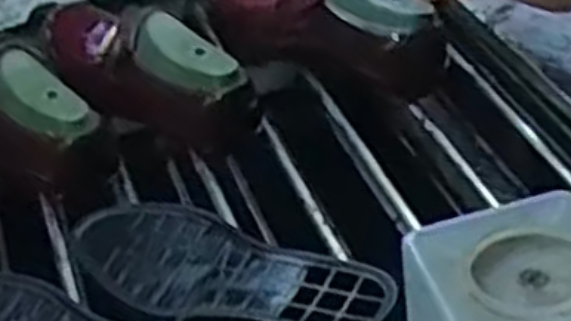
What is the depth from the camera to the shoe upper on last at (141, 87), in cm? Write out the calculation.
Opposite edges: (46, 26), (260, 117)
Real size across the line of sight ≈ 21.2 cm
Apparent size = √((260 − 46)² + (117 − 26)²) = 233 px
Focal length ≈ 1040 px
Distance = focal length × real size ÷ apparent size = 1040 × 21.2 ÷ 233 = 94.6 cm
